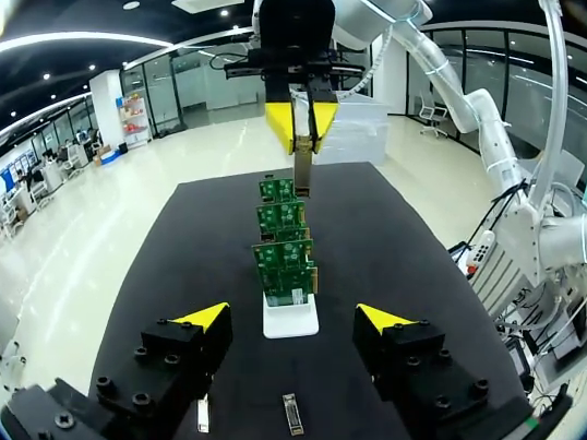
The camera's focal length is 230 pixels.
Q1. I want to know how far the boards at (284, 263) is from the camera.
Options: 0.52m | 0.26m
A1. 0.26m

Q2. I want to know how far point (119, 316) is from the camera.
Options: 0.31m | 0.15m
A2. 0.31m

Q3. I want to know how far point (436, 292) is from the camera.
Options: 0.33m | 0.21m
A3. 0.33m

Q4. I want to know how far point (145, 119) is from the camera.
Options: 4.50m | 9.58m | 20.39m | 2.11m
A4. 4.50m

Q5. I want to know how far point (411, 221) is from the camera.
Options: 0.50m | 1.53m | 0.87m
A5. 0.50m

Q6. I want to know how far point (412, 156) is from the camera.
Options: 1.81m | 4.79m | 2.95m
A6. 2.95m

